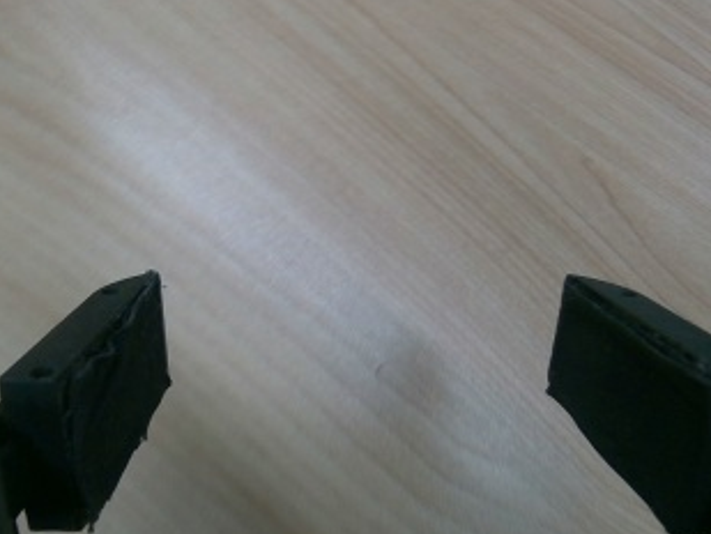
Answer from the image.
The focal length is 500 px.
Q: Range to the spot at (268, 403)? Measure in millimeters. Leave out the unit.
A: 138
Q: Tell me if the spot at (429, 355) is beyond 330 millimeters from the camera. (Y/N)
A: N
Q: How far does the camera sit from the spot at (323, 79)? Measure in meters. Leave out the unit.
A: 0.165
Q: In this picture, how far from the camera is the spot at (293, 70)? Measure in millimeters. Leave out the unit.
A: 164
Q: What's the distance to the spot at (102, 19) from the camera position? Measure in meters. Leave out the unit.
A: 0.159
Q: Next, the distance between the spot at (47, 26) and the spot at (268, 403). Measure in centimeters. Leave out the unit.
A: 14.1
